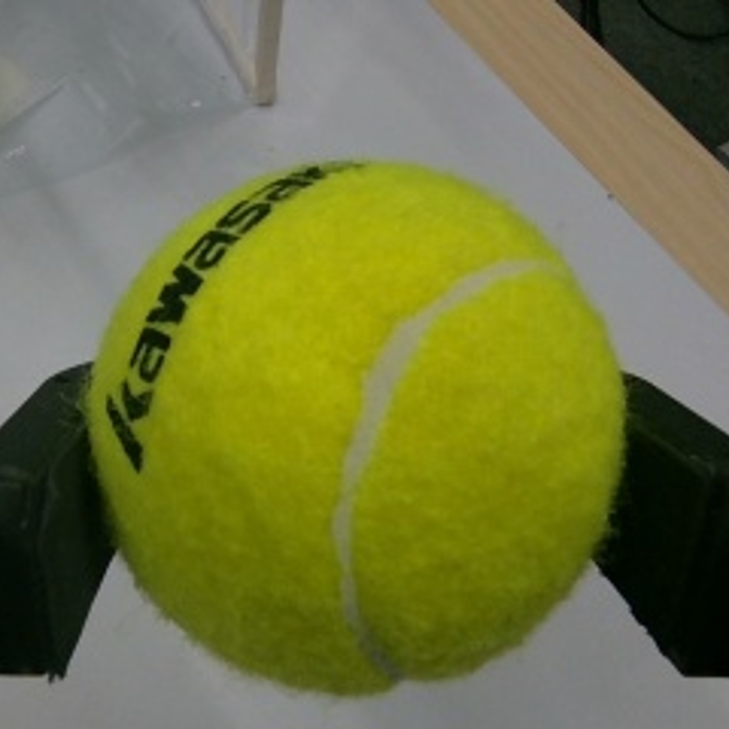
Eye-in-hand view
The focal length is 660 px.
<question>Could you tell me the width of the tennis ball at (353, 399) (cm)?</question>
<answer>Around 5.9 cm, I'd say.</answer>
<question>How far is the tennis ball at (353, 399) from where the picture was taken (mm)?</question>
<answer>About 61 mm from the camera.</answer>
